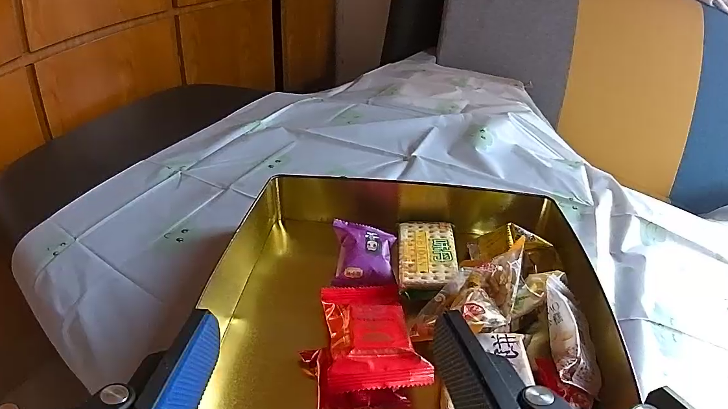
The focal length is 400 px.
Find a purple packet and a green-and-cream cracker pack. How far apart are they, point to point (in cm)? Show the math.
Purple packet: at (364, 251), depth ~ 31.4 cm
Green-and-cream cracker pack: at (427, 255), depth ~ 31.9 cm
Offset in the image plane ~ 5.3 cm
Depth offset = 31.9 - 31.4 = 0.5 cm
Distance = sqrt(offset in the image plane**2 + depth offset**2) = sqrt(5.3**2 + 0.5**2) = 5.3 cm
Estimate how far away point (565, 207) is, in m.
0.404
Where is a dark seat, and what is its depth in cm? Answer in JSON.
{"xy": [108, 144], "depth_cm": 58.4}
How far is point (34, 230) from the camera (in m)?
0.386
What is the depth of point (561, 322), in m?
0.228
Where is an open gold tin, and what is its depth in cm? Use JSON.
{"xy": [400, 188], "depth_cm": 36.2}
